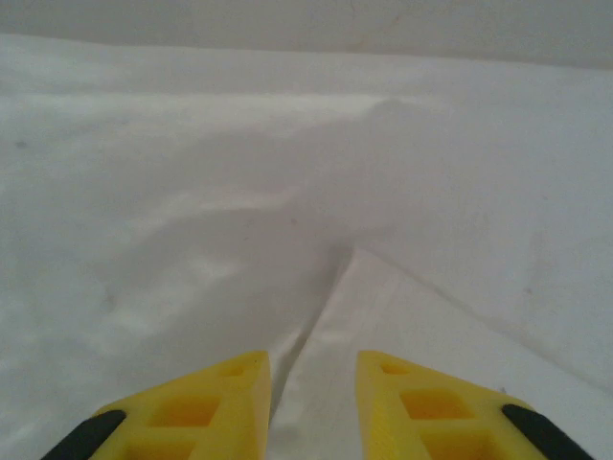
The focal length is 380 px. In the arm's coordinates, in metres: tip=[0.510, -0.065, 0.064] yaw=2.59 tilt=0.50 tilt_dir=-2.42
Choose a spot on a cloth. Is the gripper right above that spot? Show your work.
Cloth: pixel (192, 259)
Where the gripper would land: (295, 332)
Error right in the image ≈ -0.035 m
Error up in the image ≈ 0.027 m
Image right, in the arm's axes = (cos(yaw), sin(yaw)) = (cos(2.59), sin(2.59)) = (-0.852, 0.524)
Image up, in the arm's axes = (-sin(yaw), cos(yaw)) = (-0.524, -0.852)
Move = error right * image right + error up * image up = -0.035 * (-0.852, 0.524) + 0.027 * (-0.524, -0.852) = (0.016, -0.041) m
Goal = tip + move = (0.510, -0.065) + (0.016, -0.041) = (0.526, -0.106) m
Length of the move = sqrt(0.016^2 + (-0.041)^2) = 0.044 m
Lined up (within 0.02 m)? 0.044 >= 0.02, so no
